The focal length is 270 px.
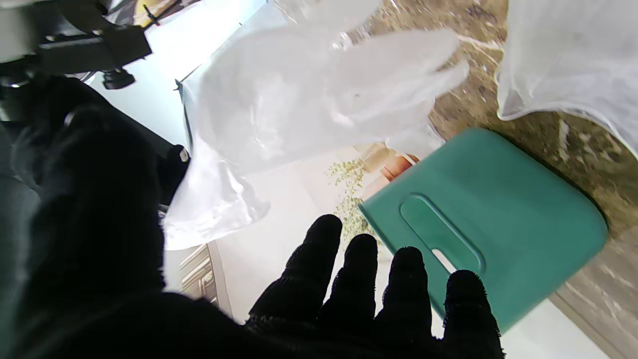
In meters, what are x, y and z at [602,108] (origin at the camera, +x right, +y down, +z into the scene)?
(0.148, -0.040, 0.142)

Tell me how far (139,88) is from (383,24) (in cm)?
264.2

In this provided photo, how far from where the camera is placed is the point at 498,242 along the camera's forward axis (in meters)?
0.21

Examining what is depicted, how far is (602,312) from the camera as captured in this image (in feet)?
1.05

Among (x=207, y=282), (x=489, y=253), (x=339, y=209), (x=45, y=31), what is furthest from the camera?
(x=207, y=282)

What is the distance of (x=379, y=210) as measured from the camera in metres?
0.25

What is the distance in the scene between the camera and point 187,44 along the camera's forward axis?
219.2 cm

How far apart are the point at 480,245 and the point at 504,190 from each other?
0.168 ft

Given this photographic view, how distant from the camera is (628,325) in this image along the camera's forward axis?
0.940 ft

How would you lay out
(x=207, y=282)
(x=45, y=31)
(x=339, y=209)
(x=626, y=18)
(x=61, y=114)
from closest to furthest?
(x=626, y=18) < (x=45, y=31) < (x=61, y=114) < (x=339, y=209) < (x=207, y=282)

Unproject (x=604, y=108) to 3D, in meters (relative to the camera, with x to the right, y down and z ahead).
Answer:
(0.148, -0.040, 0.141)

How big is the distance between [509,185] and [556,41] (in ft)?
0.38

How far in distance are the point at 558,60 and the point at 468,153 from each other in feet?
0.36

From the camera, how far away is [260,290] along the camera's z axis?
765mm

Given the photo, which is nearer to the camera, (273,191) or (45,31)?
(45,31)

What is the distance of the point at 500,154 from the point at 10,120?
0.35 metres

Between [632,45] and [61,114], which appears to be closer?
[632,45]

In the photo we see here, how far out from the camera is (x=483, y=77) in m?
0.22

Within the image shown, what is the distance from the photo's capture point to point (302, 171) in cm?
90.6

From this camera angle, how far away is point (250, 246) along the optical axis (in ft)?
2.82

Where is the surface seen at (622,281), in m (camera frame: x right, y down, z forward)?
(0.275, 0.090, 0.244)

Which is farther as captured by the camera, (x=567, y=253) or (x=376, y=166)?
(x=376, y=166)

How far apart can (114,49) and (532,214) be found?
29.9cm
